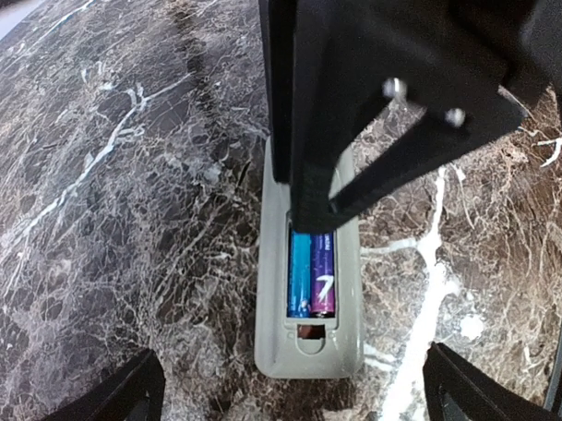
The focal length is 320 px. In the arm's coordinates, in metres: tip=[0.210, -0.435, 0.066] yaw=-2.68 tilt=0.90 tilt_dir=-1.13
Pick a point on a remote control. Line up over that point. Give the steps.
Remote control: at (270, 333)
Where the gripper would land: (292, 364)
Error right in the image ≈ -0.009 m
Error up in the image ≈ 0.014 m
Image right, in the arm's axes = (cos(yaw), sin(yaw)) = (cos(-2.68), sin(-2.68)) = (-0.895, -0.445)
Image up, in the arm's axes = (-sin(yaw), cos(yaw)) = (0.445, -0.895)
Move = error right · image right + error up · image up = -0.009 · (-0.895, -0.445) + 0.014 · (0.445, -0.895) = (0.014, -0.009) m
Goal = tip + move = (0.210, -0.435) + (0.014, -0.009) = (0.224, -0.444) m
Distance to move = √(0.014² + (-0.009)²) = 0.017 m
Lined up already (within 0.02 m)? 0.017 < 0.02, so yes
